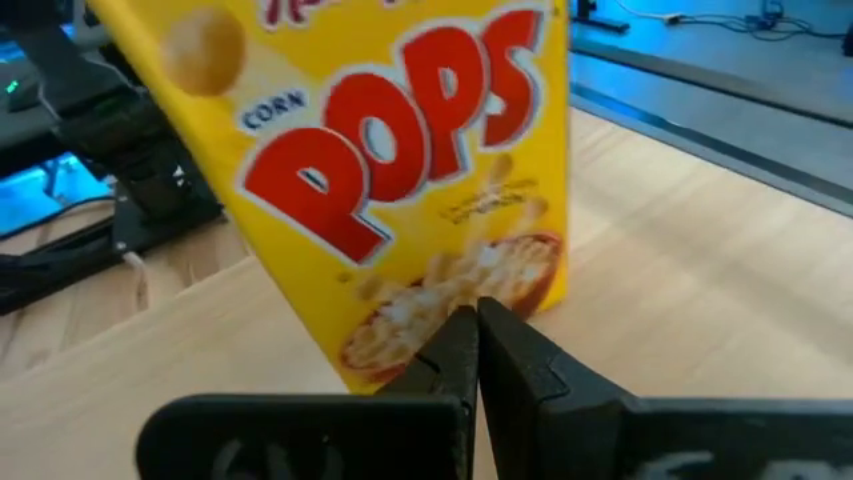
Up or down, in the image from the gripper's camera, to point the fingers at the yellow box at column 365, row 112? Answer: up
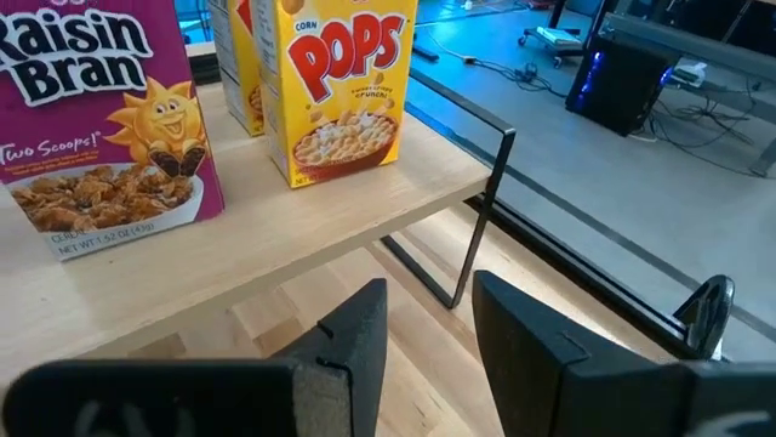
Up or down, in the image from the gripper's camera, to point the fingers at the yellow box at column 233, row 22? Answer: up
